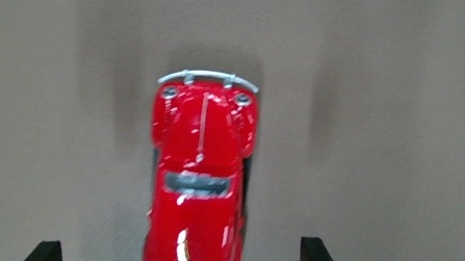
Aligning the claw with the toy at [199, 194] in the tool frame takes 0.6 centimetres right and 2.3 centimetres up.
